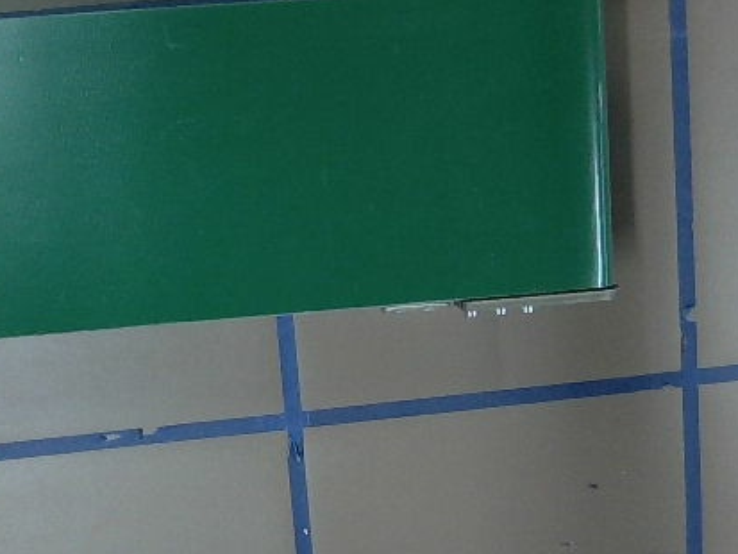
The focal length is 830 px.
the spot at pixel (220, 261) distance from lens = 0.399 m
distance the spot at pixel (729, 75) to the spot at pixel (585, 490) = 0.257 m
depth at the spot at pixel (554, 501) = 0.510 m
